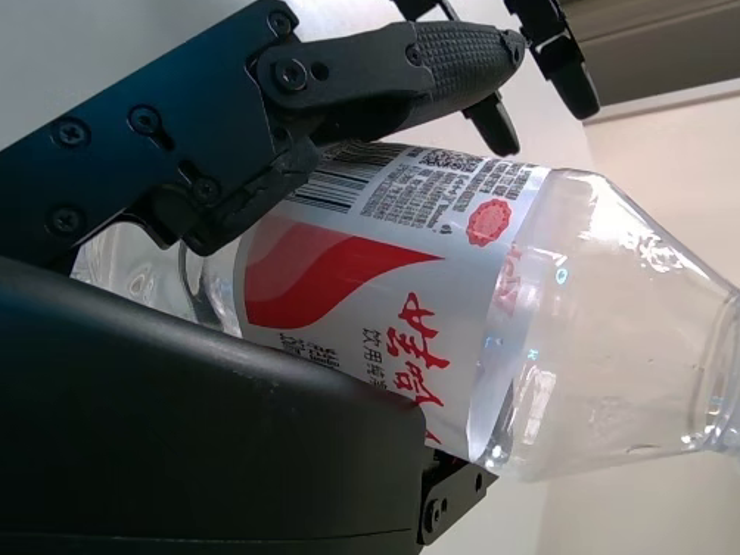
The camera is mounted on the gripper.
What's the distance from my viewpoint to the spot at column 52, row 90, in centimeters? Digits only.
22.7
Is the spot at column 277, row 177 at less than 20 cm from the camera?
yes
The spot at column 528, row 305 is how far from the camera, in centimeters? Digits only.
8.5
From this vantage point, how far off is the spot at column 599, row 136, in centimeters? Digits only.
103.8
Give the 3D distance separating the spot at column 62, row 71 and the spot at column 24, row 11. I need it in centimeters. Digits only.
2.4
Give me the depth of the spot at column 62, row 71. I need it in centimeters. Digits only.
23.0
What's the depth of the spot at column 276, row 405 in this frame, in centimeters? Digits only.
6.9
distance from camera to the spot at column 24, row 11, in centimeters? Digits only.
21.8
